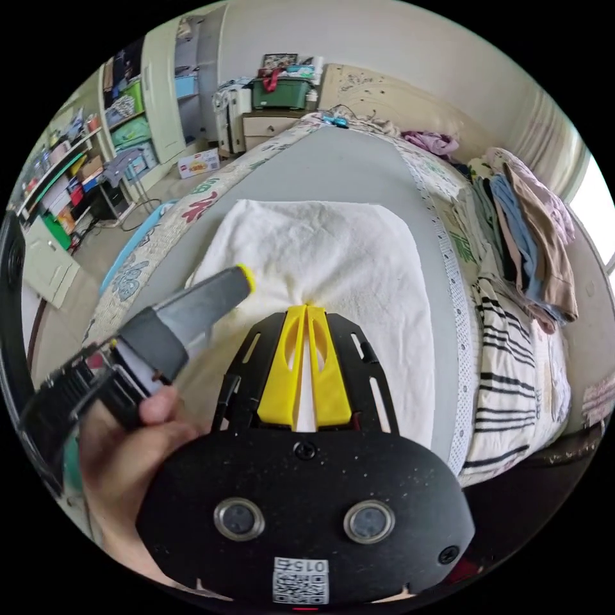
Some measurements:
30 centimetres — is the point at 297,163 closer than that to the camera? Answer yes or no.
=> No
How far back from the lens is the point at 254,374, in centimeters? Just the number.
=> 7.2
What is the direct line distance between the point at 417,394 and the point at 297,163, in centimeters? Just the number.
=> 67.4
Checking: how far is the point at 417,394 from my camera right now, in centimeters? Just the number.
=> 17.2
How far into the scene is the point at 397,307, counting from the camera, in centimeters? Just the number.
=> 20.5
Is the point at 371,216 nearer to the camera than the point at 305,164, or the other way round?
=> point at 371,216
